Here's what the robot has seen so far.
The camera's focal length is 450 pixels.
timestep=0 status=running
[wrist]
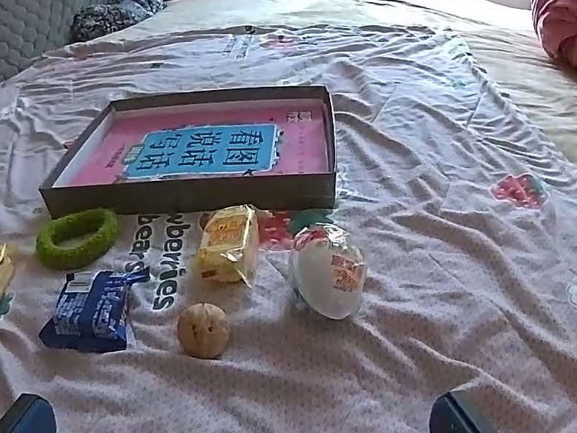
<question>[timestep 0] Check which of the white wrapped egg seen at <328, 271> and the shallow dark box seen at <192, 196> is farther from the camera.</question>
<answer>The shallow dark box</answer>
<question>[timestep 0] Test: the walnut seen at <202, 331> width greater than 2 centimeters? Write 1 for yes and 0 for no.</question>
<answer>1</answer>
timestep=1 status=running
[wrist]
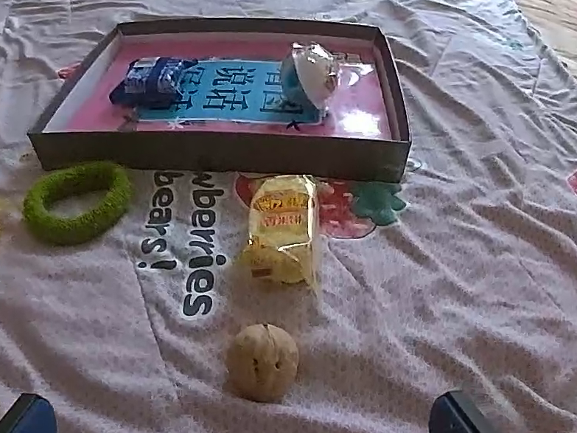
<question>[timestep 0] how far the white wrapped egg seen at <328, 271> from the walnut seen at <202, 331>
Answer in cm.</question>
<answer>8.5 centimeters</answer>
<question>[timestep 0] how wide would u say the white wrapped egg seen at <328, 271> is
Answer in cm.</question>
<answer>4.7 centimeters</answer>
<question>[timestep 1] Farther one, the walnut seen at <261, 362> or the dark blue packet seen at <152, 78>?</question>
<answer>The dark blue packet</answer>
